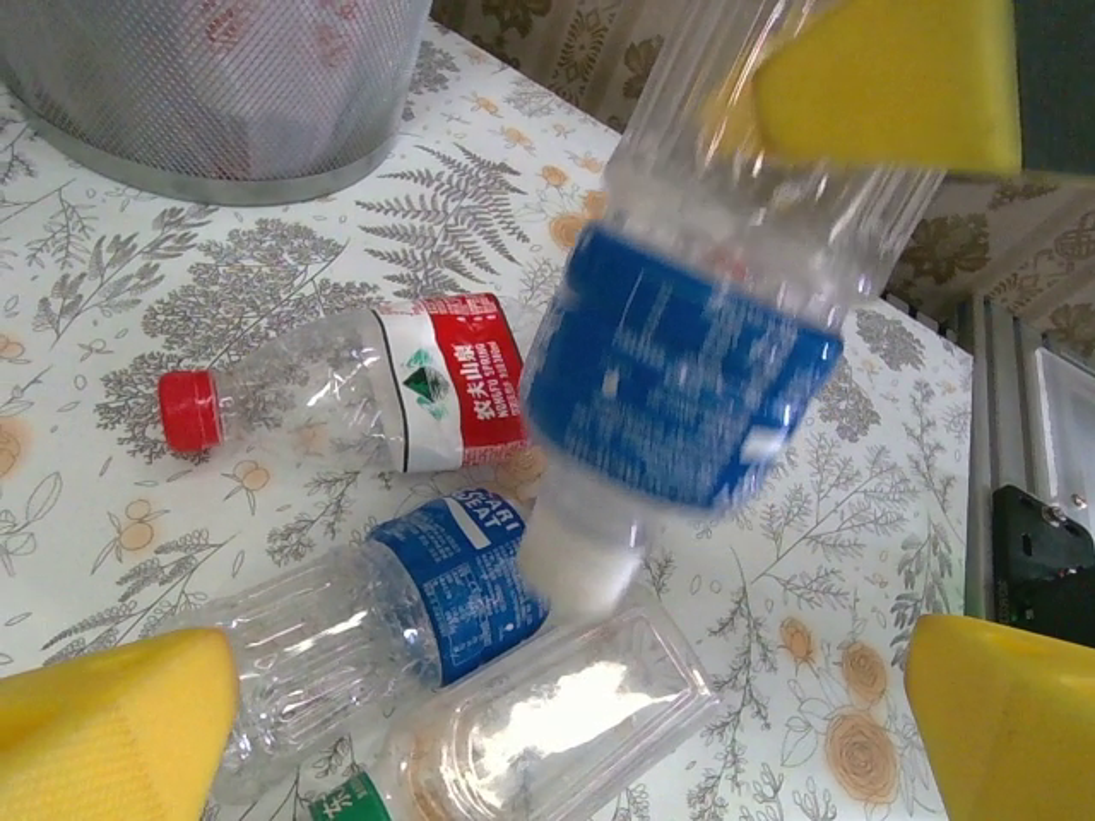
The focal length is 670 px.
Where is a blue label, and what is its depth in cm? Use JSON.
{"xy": [668, 380], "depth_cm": 12.8}
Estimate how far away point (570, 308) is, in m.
0.14
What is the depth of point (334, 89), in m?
0.33
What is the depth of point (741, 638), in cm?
31.9
